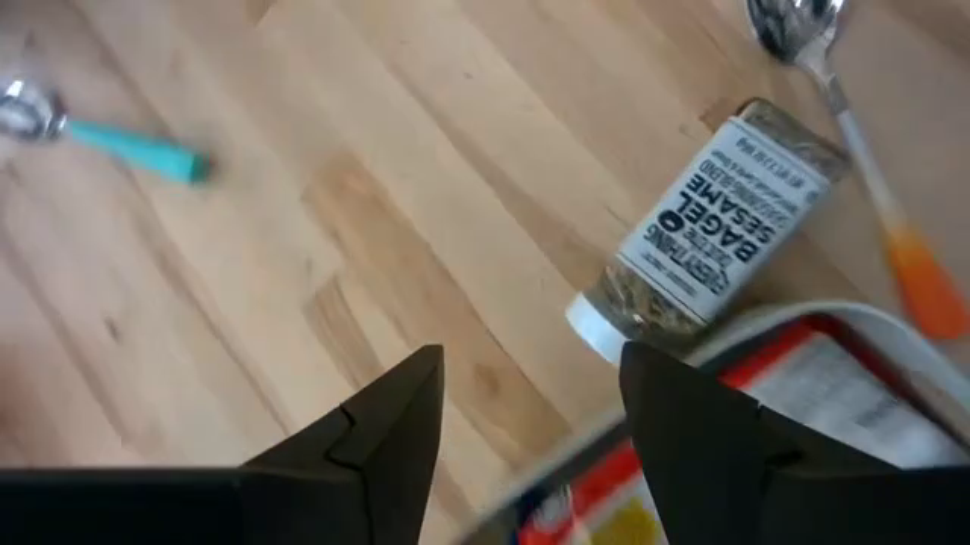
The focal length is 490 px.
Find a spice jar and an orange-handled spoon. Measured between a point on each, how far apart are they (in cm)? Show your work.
Spice jar: pixel (710, 230), depth ≈ 17.5 cm
Orange-handled spoon: pixel (860, 144), depth ≈ 19.3 cm
Gap across the image ≈ 7.8 cm
Depth gap = 19.3 − 17.5 = 1.8 cm
Distance = √(gap across the image² + depth gap²) = √(7.8² + 1.8²) = 8.0 cm
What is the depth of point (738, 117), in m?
0.17
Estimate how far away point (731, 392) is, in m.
0.08
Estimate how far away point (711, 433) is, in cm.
7.0
